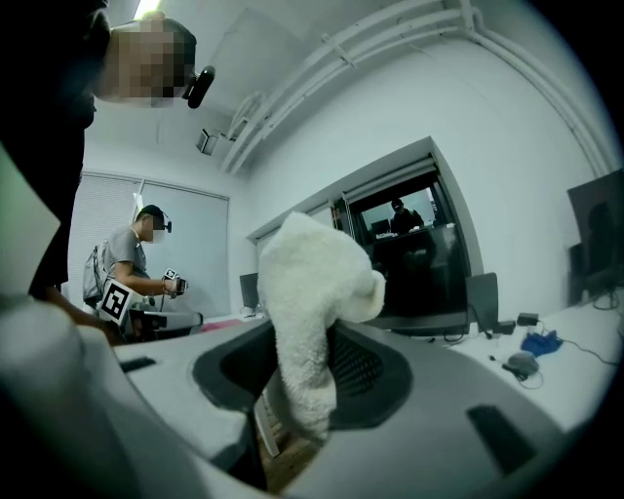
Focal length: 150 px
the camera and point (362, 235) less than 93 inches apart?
Yes.
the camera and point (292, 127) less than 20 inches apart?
No.
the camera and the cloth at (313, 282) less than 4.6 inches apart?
Yes.
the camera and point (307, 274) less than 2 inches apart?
No.
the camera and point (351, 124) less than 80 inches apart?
Yes.
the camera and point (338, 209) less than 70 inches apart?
Yes.
